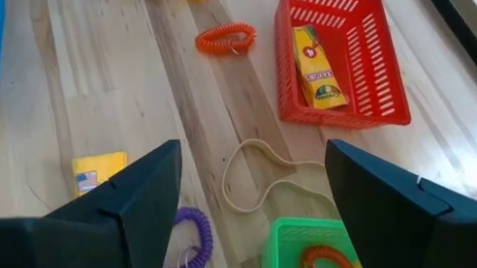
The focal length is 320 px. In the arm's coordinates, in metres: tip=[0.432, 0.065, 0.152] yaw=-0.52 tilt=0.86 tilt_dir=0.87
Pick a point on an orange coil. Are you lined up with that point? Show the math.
Orange coil: pixel (226, 40)
Spot straight below the gripper: (203, 211)
Offset right in the image ≈ 0.016 m
Offset up in the image ≈ 0.168 m
Image right, in the arm's axes = (cos(yaw), sin(yaw)) = (cos(-0.52), sin(-0.52)) = (0.868, -0.497)
Image up, in the arm's axes = (-sin(yaw), cos(yaw)) = (0.497, 0.868)
Move = offset right × image right + offset up × image up = 0.016 × (0.868, -0.497) + 0.168 × (0.497, 0.868) = (0.097, 0.138) m
New position = tip + move = (0.432, 0.065) + (0.097, 0.138) = (0.529, 0.203) m
Length of the move = √(0.097² + 0.138²) = 0.169 m
Lined up (within 0.02 m)? 0.169 ≥ 0.02, so no
